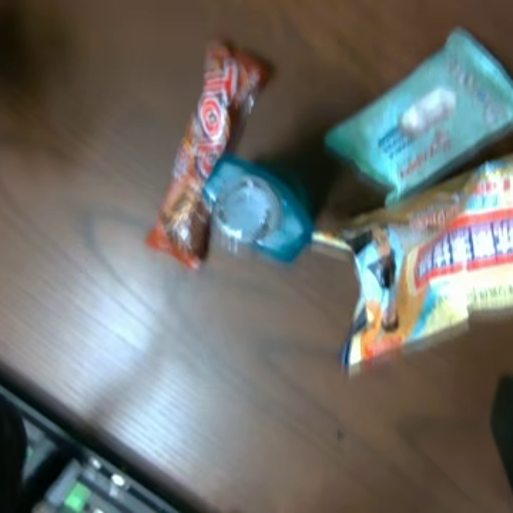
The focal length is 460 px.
(1) How far must the end effector move forward until its tips are level with the yellow snack bag seen at (488,257) in millimetres?
Solution: I'd say 229 mm.
(2) Tool tip moves 500 mm along its heading. Still short of the red candy bar seen at (204,150) afterwards?
Solution: nope
(3) I need the approach-axis distance from the fingertips to the mint wipes pack seen at (433,110). Report lengths in millimetres.
Solution: It's 269 mm.
(4) lateral delta fingertips to the mint wipes pack seen at (433,110)
Report lengths in millimetres.
Solution: Roughly 134 mm right.
(5) Would the tool's pointing direction hit within 18 mm of the red candy bar seen at (204,150)?
Solution: nope
